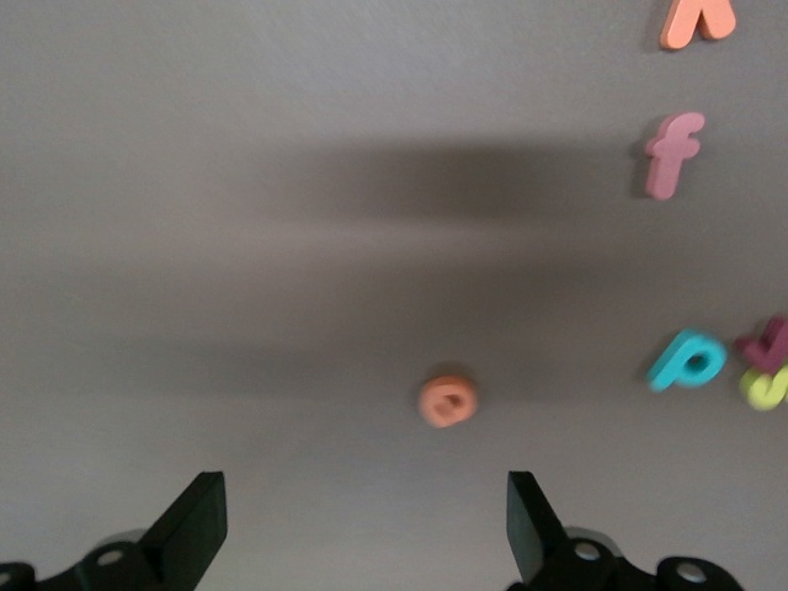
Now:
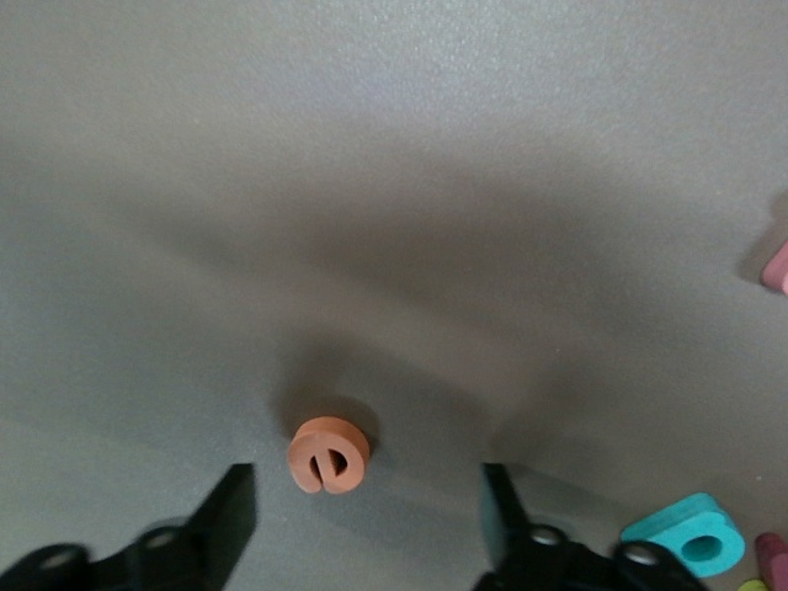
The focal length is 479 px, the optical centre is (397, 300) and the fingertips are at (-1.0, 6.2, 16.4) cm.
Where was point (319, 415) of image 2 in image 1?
[429, 379]
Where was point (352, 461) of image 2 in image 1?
[460, 397]
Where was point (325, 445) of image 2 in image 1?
[439, 394]
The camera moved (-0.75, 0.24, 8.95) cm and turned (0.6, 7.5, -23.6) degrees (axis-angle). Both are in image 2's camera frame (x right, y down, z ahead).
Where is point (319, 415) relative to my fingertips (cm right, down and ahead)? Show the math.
Match in image 1: (429, 379)
Lens distortion: small
With the camera's turn undone = (429, 379) rotated by (-0.6, -7.5, 23.6) degrees = (332, 378)
Parallax in y = 378 - 415 = -37 px
Pixels from centre = 378 - 300 = 78 px
Depth = (focal length · move down - pixels from centre · move ahead) / parallax = (479 · 0.24 - 78 · 8.95) / (-37) = (114.96 - 698.1) / (-37) = -583.14 / (-37) = 15.8 cm
Right of the camera = (x - centre x) · depth / focal length = (319 - 397) · 15.8 / 479 = -2.6 cm
Down from the camera = (y - centre y) · depth / focal length = (415 - 300) · 15.8 / 479 = 3.8 cm
From the fingertips = (right, down, depth) - fingertips = (-2.6, 3.8, 15.8) - (-1.0, 6.2, 16.4) = (-1.6, -2.4, -0.6) cm
Would the fingertips close on that exact spot? no
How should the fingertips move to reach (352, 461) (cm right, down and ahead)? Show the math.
Match in image 1: (460, 397)
Lens distortion: small
With the camera's turn undone = (460, 397) rotated by (-0.6, -7.5, 23.6) degrees = (354, 406)
Parallax in y = 406 - 461 = -55 px
Pixels from centre = 406 - 300 = 106 px
Depth = (focal length · move down - pixels from centre · move ahead) / parallax = (479 · 0.24 - 106 · 8.95) / (-55) = (114.96 - 948.7) / (-55) = -833.74 / (-55) = 15.2 cm
Right of the camera = (x - centre x) · depth / focal length = (352 - 397) · 15.2 / 479 = -1.4 cm
Down from the camera = (y - centre y) · depth / focal length = (461 - 300) · 15.2 / 479 = 5.1 cm
From the fingertips = (right, down, depth) - fingertips = (-1.4, 5.1, 15.2) - (-1.0, 6.2, 16.4) = (-0.4, -1.1, -1.2) cm
Would the fingertips close on that exact spot? maybe
